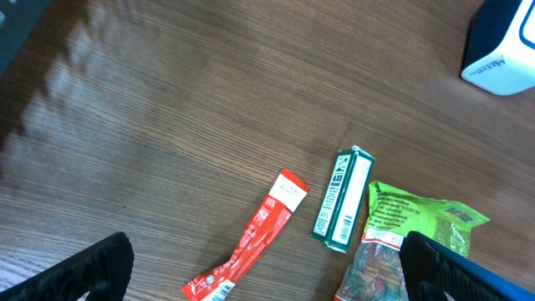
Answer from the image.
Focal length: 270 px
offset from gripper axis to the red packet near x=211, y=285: left 5 cm / down 14 cm
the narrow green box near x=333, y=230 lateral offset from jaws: right 6 cm
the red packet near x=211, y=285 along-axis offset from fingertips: 9 cm
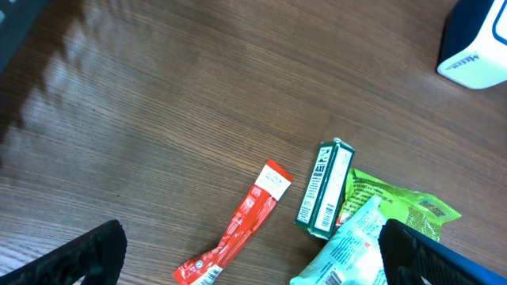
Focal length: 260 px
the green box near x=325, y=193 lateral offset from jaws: right 7 cm
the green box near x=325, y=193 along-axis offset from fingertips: 13 cm
